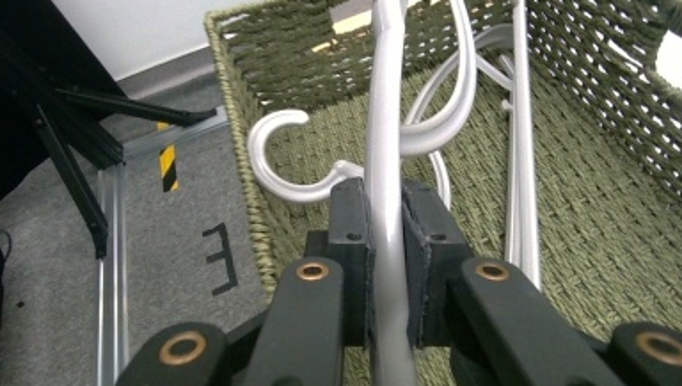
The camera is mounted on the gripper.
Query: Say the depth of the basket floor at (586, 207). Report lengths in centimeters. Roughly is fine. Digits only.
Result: 27
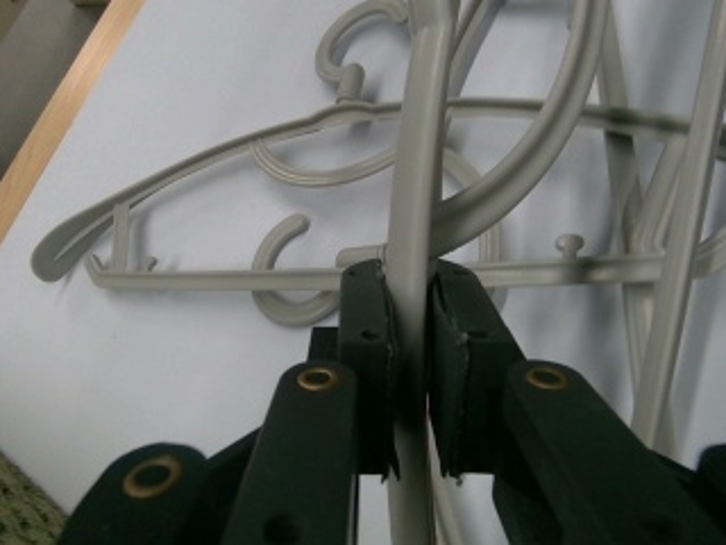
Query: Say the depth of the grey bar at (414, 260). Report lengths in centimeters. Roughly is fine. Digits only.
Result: 10
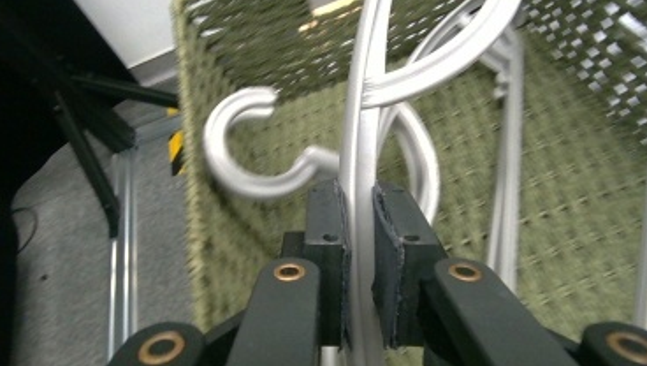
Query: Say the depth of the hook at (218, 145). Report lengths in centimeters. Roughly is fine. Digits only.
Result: 20
